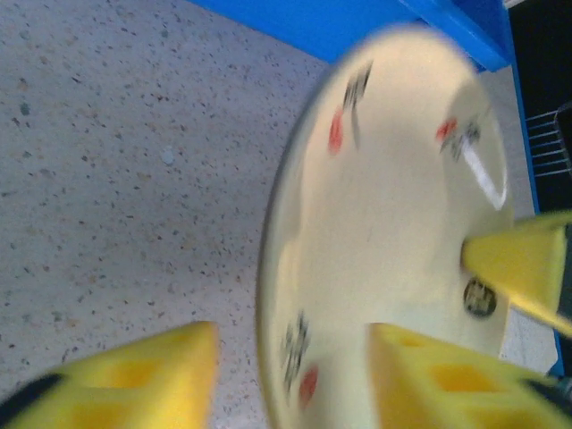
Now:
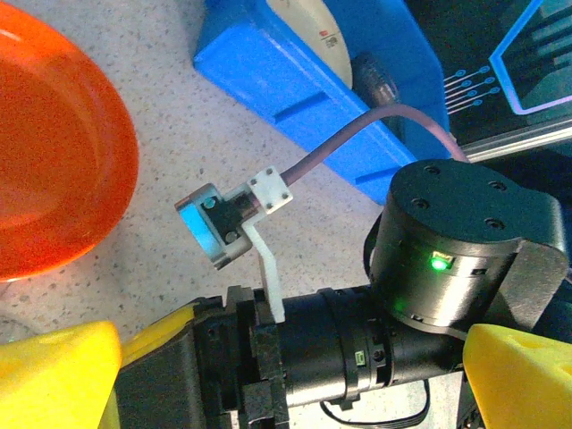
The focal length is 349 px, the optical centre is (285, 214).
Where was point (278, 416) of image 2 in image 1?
moved
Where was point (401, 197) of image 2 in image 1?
moved
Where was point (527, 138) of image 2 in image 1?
out of view
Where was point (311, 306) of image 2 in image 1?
moved
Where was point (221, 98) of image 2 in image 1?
out of view
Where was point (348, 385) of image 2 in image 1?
out of view
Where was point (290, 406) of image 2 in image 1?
out of view
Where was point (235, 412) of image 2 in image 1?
out of view
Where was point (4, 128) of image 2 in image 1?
out of view
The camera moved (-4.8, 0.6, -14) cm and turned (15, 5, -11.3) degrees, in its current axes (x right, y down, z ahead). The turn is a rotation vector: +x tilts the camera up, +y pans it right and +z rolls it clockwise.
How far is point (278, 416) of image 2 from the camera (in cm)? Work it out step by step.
In image 1: it moved, so can't triangulate
Depth: about 14.4 cm
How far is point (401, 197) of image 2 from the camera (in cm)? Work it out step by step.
In image 1: it moved, so can't triangulate
Depth: about 14.0 cm
